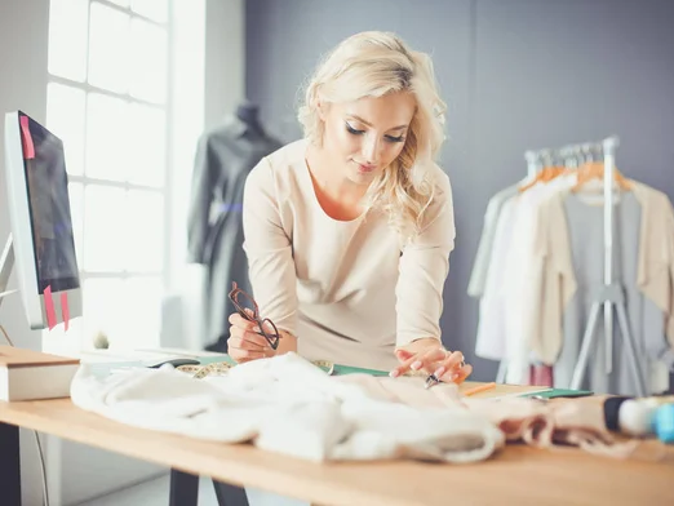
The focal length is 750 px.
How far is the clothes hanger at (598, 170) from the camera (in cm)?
242.8
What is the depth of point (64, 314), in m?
1.23
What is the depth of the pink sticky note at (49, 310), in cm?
113.3
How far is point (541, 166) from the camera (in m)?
2.50
